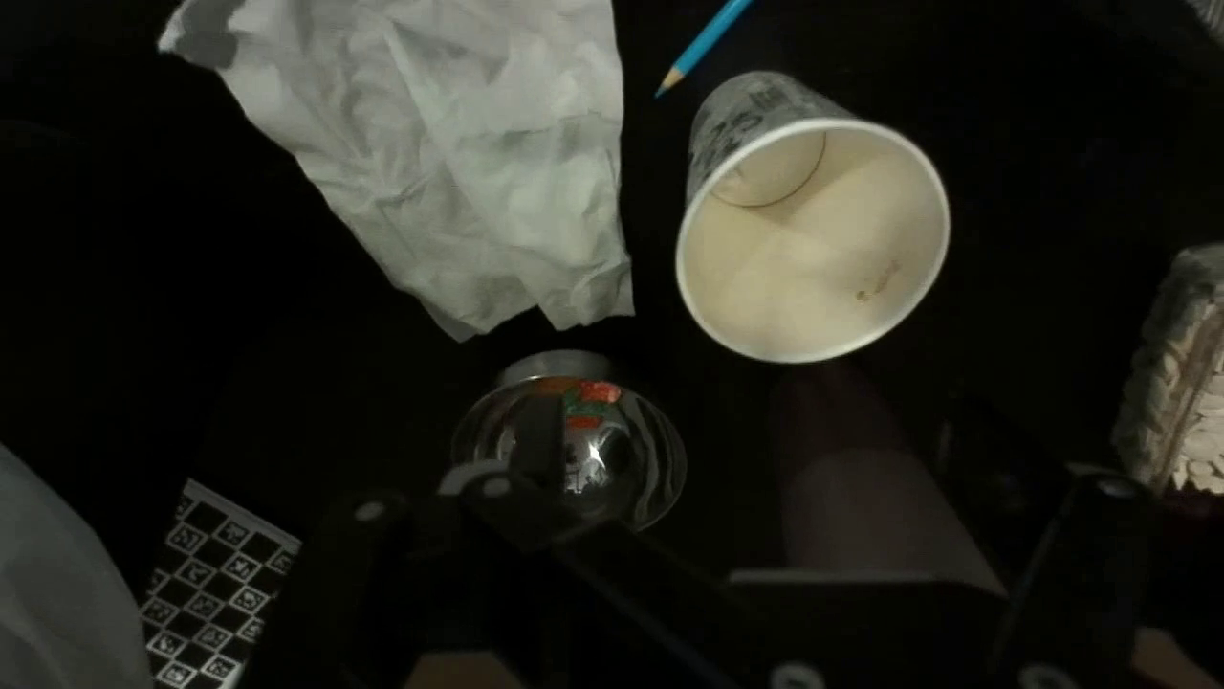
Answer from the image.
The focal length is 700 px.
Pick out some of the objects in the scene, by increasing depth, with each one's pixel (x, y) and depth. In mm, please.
crumpled white paper: [470, 147], 311 mm
shiny metal bowl: [592, 417], 390 mm
black white checkered board: [220, 570], 483 mm

